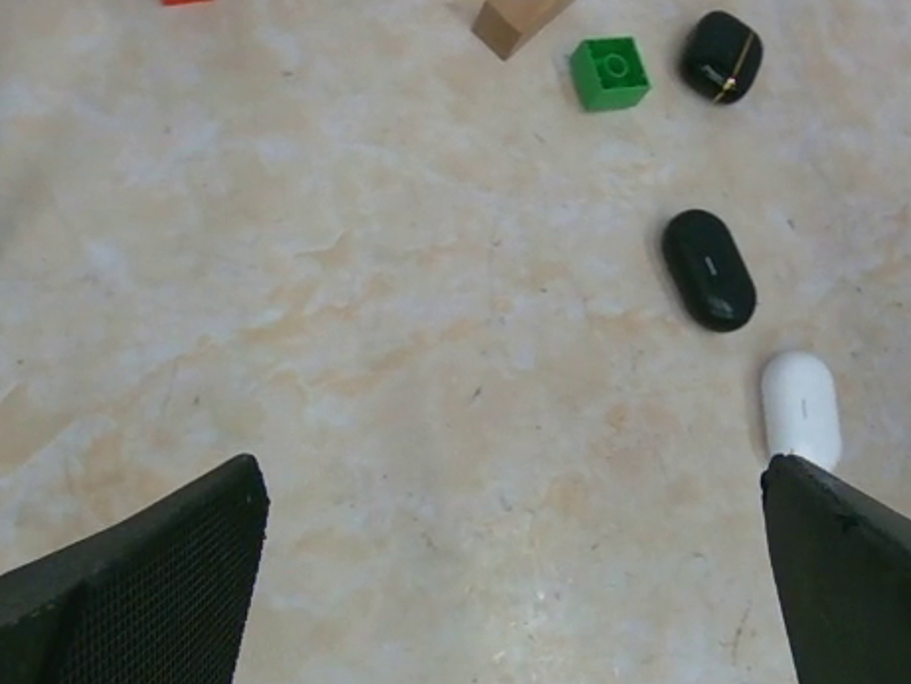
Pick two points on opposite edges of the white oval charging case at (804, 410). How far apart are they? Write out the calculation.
True size ~ 3.8 cm
Edge pixels: (764, 416), (836, 407)
Size in pixels = sqrt((836 - 764)**2 + (416 - 407)**2) = 73 px
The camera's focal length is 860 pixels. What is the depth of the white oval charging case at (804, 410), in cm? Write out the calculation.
Distance = focal length * true size / size in pixels = 860 * 3.8 / 73 = 44.8 cm
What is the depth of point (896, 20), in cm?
57.3
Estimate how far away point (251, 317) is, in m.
0.371
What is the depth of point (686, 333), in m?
0.447
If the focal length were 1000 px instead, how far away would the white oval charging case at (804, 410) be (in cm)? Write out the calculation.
Distance = focal length * true size / size in pixels = 1000 * 3.8 / 73 = 52.1 cm
